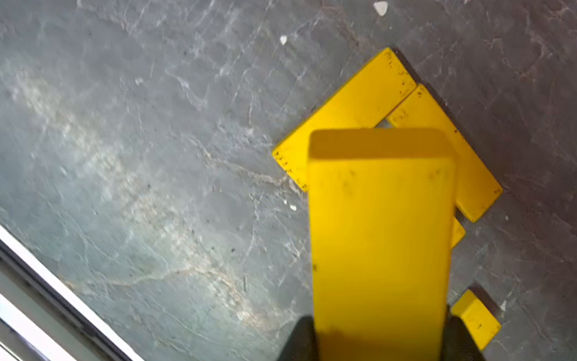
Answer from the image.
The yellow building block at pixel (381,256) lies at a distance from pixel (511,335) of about 26 cm.
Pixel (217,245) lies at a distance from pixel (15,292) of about 10 cm.
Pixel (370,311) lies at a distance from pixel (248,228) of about 17 cm.
